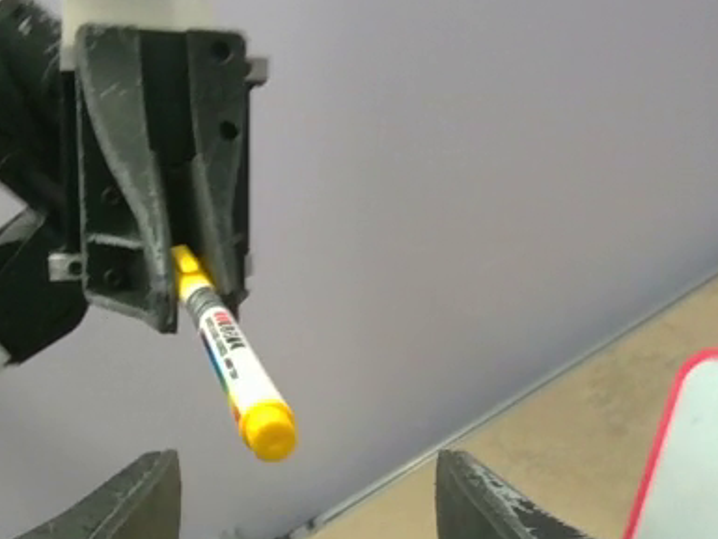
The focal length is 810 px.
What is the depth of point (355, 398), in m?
0.877
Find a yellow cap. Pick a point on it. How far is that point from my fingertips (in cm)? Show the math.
Where the fingertips would meet: pixel (306, 472), depth: about 14.8 cm
Yellow cap: pixel (265, 420), depth: about 16.3 cm
Ahead = object depth - fingertip depth = 16.3 - 14.8 = 1.5 cm
Right of the fingertips: about -0.8 cm
Down from the fingertips: about -0.8 cm
Total distance = sqrt(ahead^2 + right^2 + down^2) = sqrt(1.5^2 + (-0.8)^2 + (-0.8)^2) = 1.9 cm
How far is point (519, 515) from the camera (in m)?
0.108
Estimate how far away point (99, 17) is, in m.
0.306
